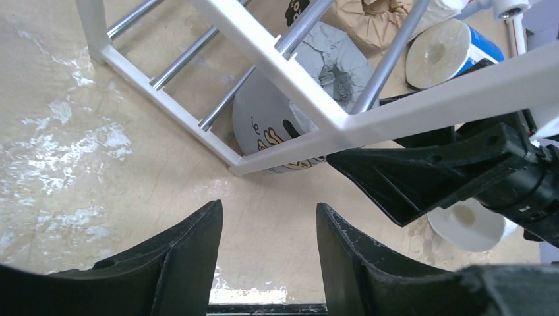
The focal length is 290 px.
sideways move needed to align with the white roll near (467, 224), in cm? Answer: Something like 28.5 centimetres right.
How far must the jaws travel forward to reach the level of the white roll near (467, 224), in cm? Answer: 13.1 centimetres forward.
